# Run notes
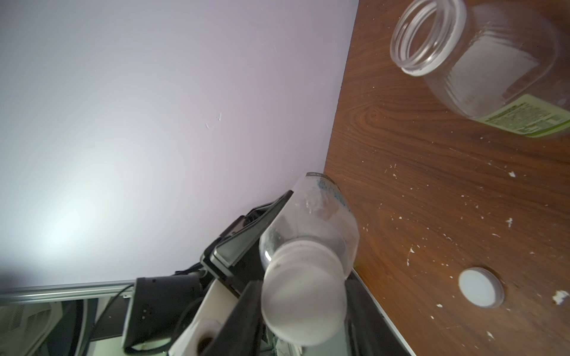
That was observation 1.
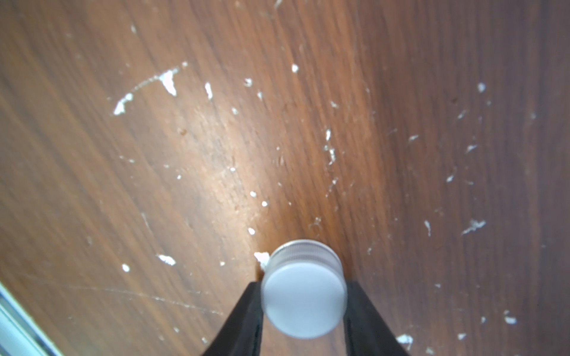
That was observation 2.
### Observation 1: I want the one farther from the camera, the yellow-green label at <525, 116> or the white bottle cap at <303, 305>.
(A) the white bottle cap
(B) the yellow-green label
B

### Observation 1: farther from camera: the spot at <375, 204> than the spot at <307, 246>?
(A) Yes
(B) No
A

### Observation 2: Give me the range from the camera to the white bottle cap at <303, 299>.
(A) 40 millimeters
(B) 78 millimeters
B

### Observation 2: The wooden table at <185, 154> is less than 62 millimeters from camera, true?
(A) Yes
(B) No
B

